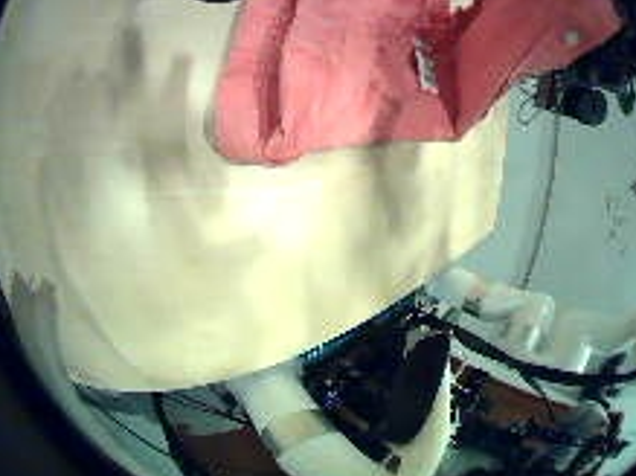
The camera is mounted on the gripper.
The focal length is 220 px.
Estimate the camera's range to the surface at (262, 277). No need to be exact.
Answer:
Roughly 254 millimeters.
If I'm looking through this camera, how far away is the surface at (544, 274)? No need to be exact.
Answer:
Roughly 830 millimeters.
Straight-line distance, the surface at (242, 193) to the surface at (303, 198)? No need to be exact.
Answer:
Roughly 65 millimeters.
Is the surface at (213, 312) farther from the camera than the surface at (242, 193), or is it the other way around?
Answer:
The surface at (213, 312).
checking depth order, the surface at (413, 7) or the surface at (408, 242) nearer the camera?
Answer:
The surface at (413, 7).
